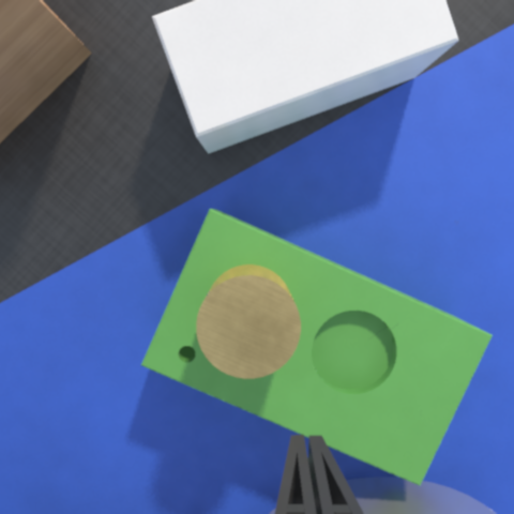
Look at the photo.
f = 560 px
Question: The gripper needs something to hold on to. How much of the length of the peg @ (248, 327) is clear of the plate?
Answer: 30 millimeters

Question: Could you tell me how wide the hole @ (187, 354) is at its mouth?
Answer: 5 millimeters

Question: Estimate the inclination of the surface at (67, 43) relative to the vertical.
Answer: 0°

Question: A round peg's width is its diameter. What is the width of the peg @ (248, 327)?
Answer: 26 millimeters

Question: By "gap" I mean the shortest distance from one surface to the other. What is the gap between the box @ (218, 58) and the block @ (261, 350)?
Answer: 20 millimeters

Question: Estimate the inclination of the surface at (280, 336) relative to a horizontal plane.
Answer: 0°

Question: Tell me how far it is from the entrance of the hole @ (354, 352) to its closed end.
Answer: 5 millimeters

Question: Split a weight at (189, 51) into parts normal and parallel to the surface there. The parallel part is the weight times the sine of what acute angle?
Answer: 0°

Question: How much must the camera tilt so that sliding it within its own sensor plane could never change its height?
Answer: 4°

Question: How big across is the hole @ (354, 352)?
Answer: 26 millimeters

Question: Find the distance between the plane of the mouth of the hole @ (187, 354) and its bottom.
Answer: 6 millimeters

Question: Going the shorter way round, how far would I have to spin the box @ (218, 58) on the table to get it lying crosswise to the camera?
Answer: 20°

